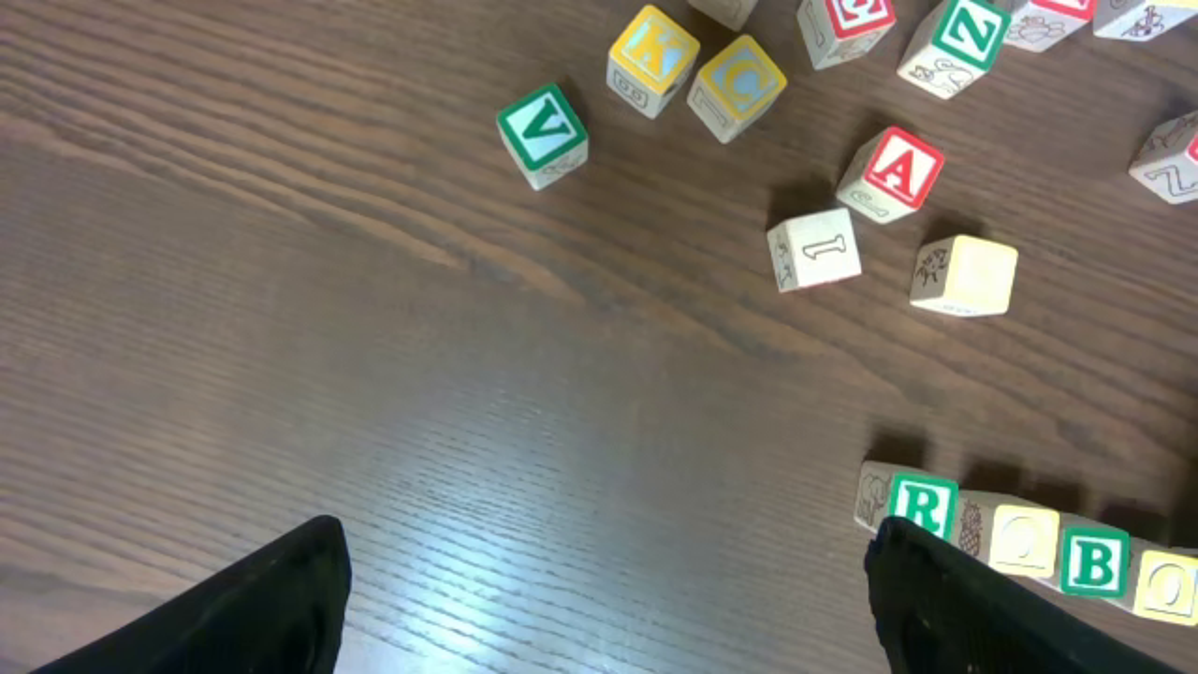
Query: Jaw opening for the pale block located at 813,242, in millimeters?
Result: 36 mm
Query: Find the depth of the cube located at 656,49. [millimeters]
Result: 264 mm
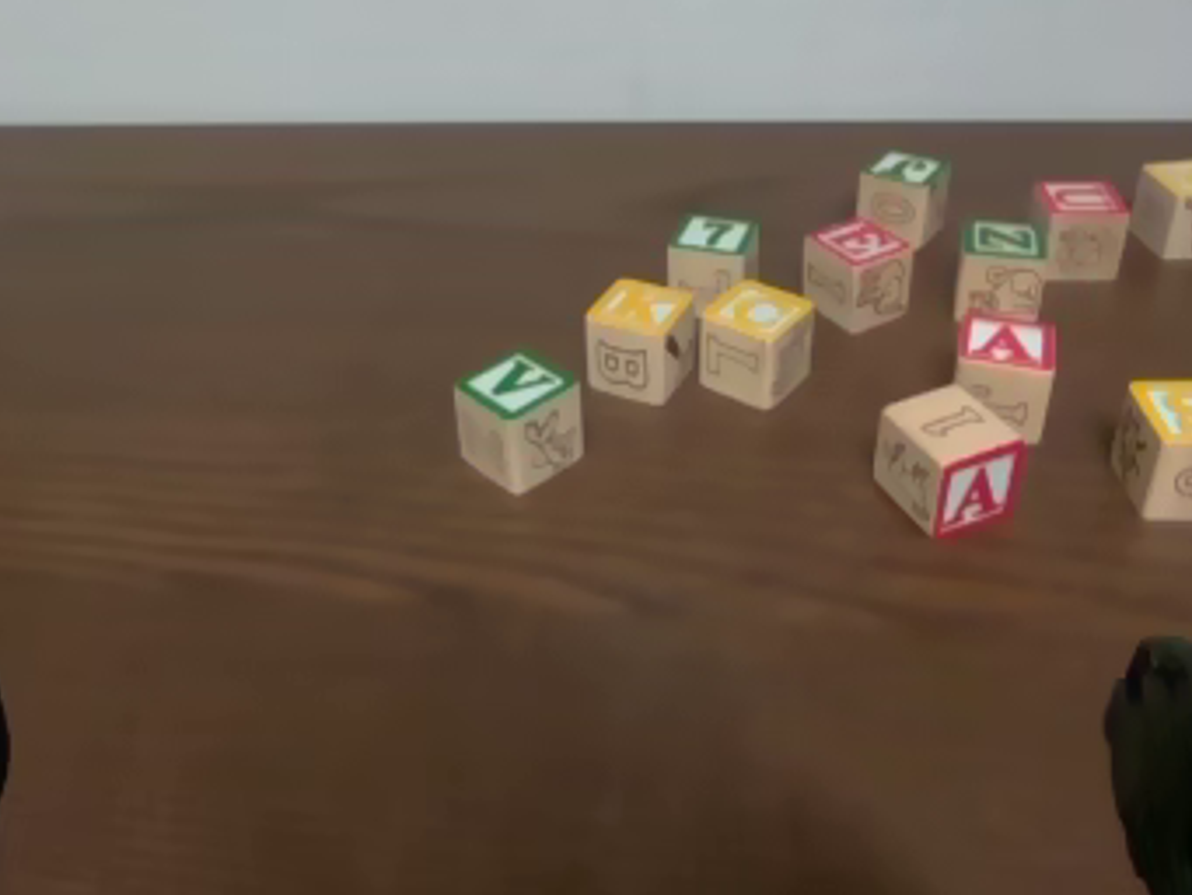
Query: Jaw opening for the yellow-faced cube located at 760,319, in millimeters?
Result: 36 mm
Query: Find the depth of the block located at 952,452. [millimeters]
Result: 323 mm
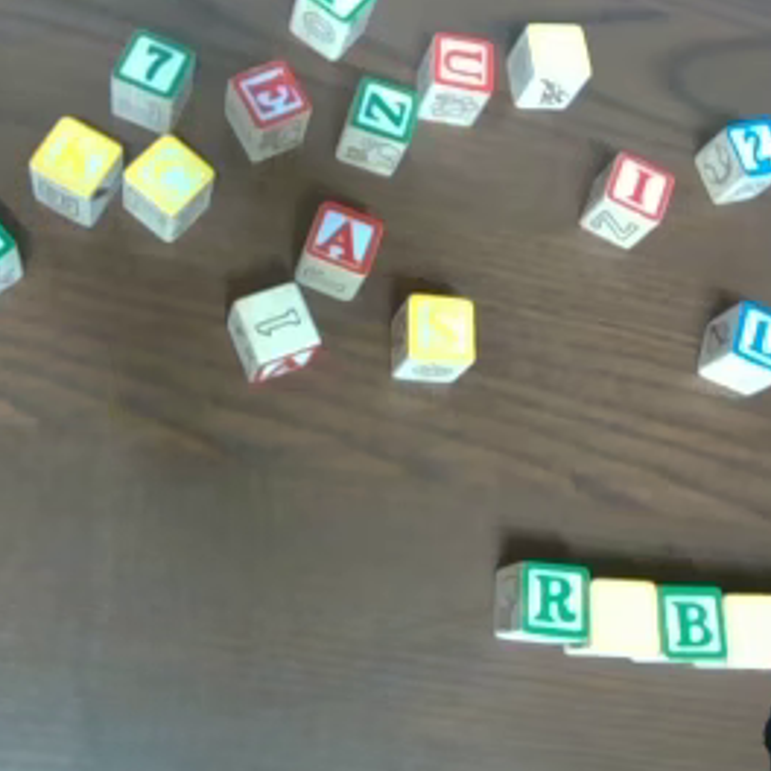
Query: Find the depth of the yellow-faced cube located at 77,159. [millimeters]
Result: 409 mm
